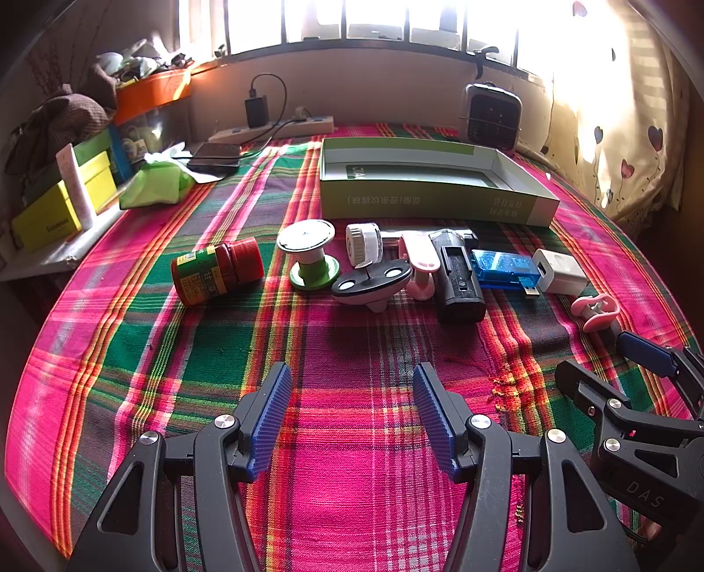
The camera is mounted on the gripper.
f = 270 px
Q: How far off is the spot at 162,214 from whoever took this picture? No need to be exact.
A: 0.25m
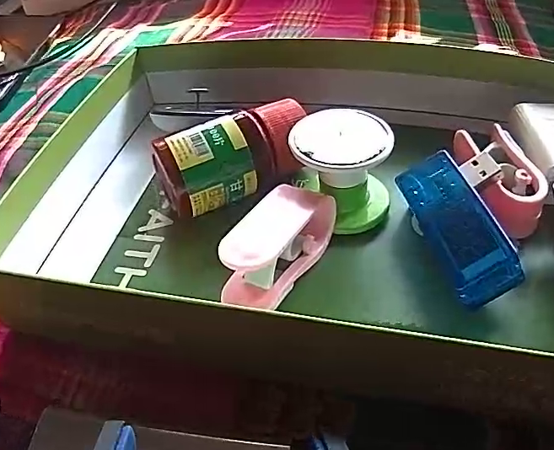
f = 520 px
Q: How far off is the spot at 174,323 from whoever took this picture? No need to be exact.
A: 0.13m
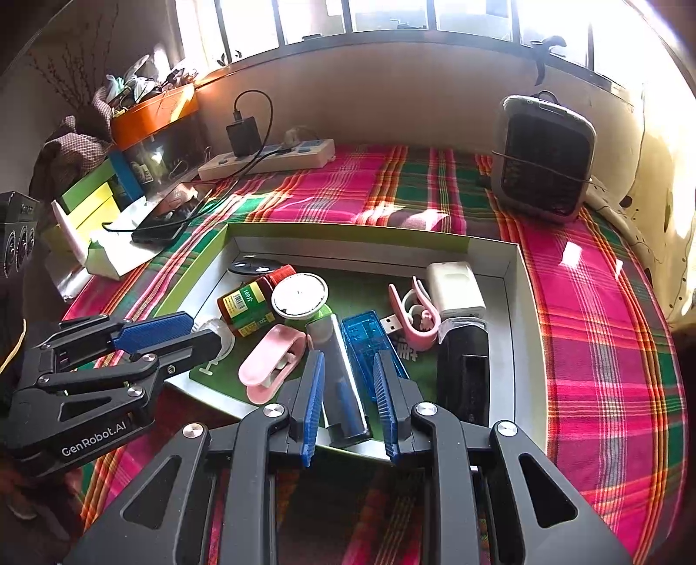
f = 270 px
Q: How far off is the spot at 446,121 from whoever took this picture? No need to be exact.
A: 0.36m
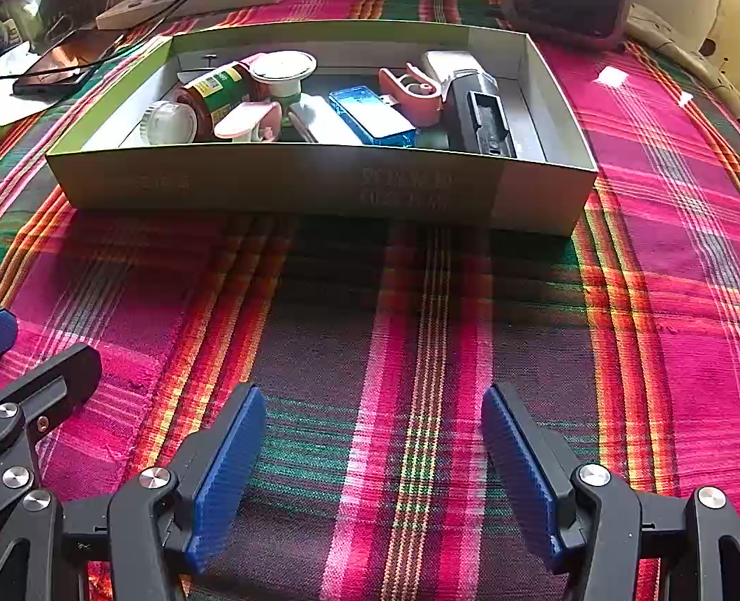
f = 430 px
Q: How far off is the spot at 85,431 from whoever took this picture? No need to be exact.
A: 0.12m
